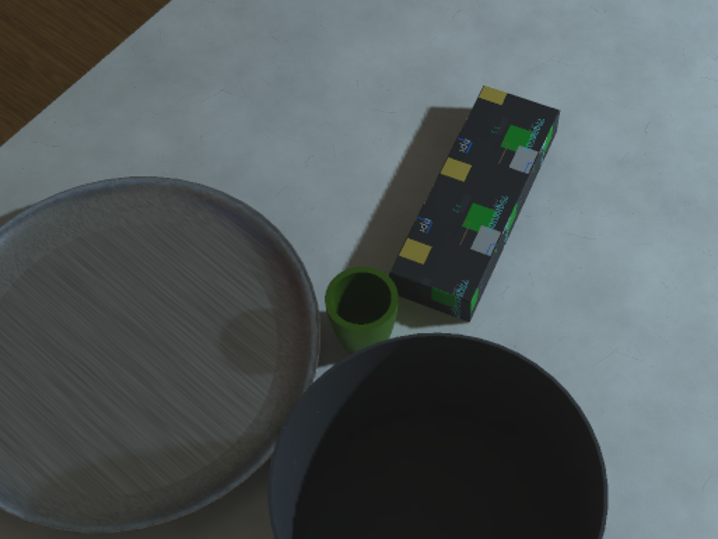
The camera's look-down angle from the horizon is 59°.
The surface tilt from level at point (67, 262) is 0°.
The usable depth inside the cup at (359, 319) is 2 inches.
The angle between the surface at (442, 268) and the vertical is 90°.
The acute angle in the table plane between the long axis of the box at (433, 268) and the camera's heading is 28°.
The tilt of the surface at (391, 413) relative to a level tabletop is 89°.
